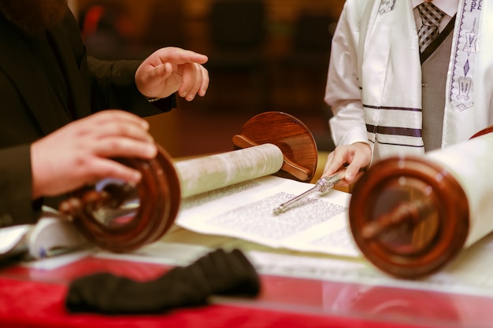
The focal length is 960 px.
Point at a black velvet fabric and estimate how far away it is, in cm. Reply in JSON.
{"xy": [166, 286], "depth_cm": 135.9}
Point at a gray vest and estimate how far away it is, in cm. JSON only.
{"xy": [434, 93], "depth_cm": 233.2}
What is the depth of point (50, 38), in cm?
200.3
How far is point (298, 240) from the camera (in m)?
1.560
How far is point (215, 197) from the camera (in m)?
1.763
